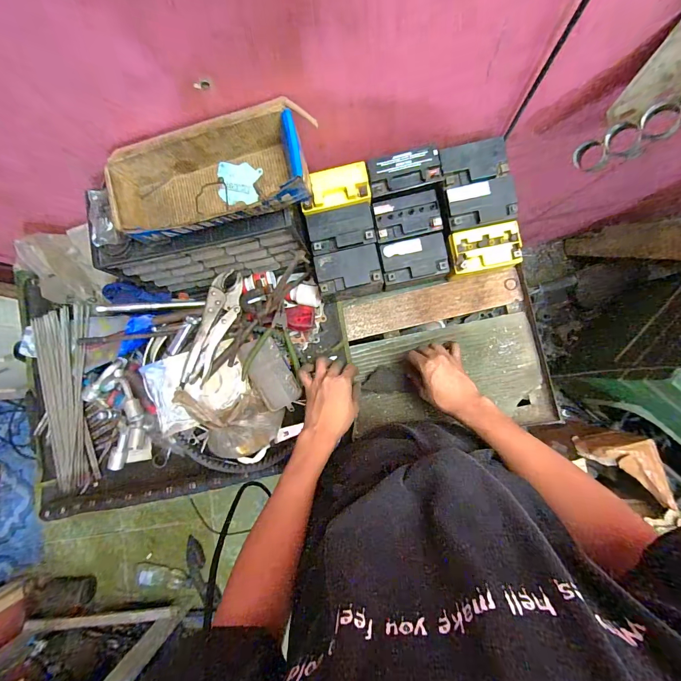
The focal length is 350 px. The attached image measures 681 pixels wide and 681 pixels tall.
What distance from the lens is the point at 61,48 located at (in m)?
0.35

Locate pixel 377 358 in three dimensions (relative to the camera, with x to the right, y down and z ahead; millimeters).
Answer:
(71, 35, 669)

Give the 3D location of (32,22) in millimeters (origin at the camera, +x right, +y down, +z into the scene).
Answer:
(-285, -295, 321)

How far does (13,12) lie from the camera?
1.018ft

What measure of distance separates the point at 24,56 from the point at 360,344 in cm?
56.3

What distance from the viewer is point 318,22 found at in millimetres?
368

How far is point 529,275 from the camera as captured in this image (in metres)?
1.39

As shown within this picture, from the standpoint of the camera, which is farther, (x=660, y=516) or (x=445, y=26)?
(x=660, y=516)

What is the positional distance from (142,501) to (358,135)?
0.75 meters

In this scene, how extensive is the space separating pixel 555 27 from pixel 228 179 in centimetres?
45.1

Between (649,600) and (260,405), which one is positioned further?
(260,405)

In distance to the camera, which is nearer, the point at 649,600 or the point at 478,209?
the point at 649,600

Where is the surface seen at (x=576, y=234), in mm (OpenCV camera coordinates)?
(894, -401, 1318)

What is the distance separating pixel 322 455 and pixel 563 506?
0.30 metres

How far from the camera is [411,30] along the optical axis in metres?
0.39

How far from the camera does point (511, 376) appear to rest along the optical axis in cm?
64.0

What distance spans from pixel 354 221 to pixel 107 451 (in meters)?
0.65

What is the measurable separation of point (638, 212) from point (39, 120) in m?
1.48

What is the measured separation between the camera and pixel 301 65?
41.3cm

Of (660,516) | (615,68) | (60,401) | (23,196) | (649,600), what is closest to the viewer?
(649,600)

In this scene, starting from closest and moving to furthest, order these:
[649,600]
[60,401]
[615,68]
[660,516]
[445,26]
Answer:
[649,600] < [445,26] < [615,68] < [60,401] < [660,516]

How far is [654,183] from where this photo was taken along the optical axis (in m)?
1.03

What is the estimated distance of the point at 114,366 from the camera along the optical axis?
674 millimetres
